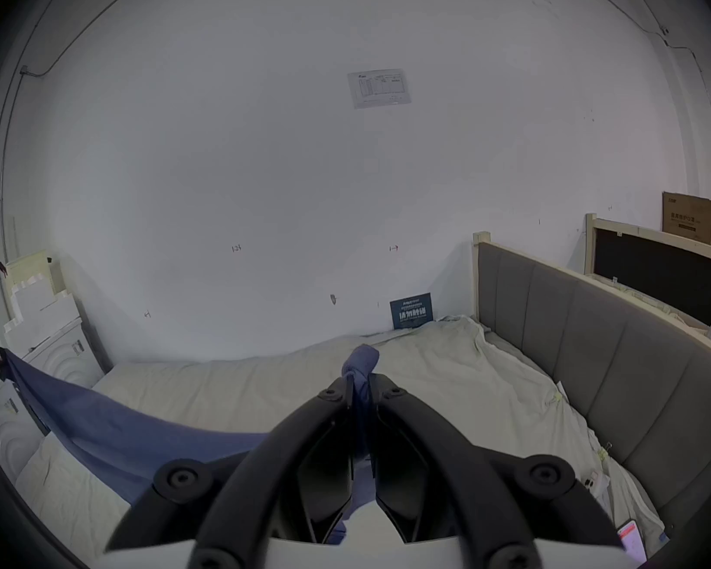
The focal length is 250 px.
Input: the depth at point (337,145)?
A: 15 in
B: 32 in
Output: B: 32 in
Input: the depth at point (176,374)?
A: 19 in
B: 35 in
Output: B: 35 in
Input: the depth at point (435,361)?
A: 63 in
B: 29 in
C: 136 in
Output: B: 29 in
Input: the depth at point (519,384)?
A: 20 in
B: 5 in
C: 10 in
D: 40 in
Output: A: 20 in
